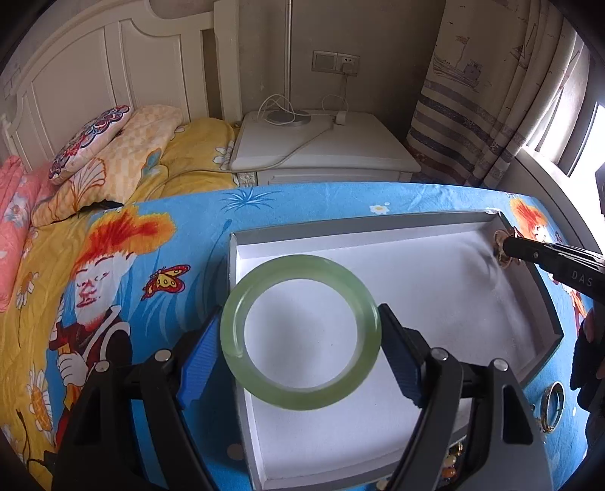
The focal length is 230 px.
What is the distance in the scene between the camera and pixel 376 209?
22.9 cm

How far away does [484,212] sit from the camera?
0.644 ft

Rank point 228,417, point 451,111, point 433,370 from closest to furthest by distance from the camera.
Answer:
point 433,370 < point 228,417 < point 451,111

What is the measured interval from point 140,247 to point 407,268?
246 mm

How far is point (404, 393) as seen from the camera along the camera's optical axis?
71 mm

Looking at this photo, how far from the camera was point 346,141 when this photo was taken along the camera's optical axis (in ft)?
2.039

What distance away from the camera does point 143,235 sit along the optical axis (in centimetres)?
19.5

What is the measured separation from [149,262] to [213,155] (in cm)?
49.3

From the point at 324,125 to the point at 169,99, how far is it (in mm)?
587

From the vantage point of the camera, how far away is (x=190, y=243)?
0.192 metres

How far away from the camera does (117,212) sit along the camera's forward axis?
0.700ft

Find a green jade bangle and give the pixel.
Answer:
(301, 342)

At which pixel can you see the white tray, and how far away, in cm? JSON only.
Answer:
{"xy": [492, 321], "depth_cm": 15.2}

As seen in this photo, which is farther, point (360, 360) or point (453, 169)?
point (453, 169)

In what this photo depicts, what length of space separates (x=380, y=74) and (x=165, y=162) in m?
0.827

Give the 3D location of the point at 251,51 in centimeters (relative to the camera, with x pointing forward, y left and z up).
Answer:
(57.5, 17.4, 68.0)

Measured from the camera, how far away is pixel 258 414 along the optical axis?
0.375 feet

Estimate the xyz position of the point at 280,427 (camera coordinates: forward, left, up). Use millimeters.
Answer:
(111, 13, -109)

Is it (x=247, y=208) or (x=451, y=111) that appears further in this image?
(x=451, y=111)
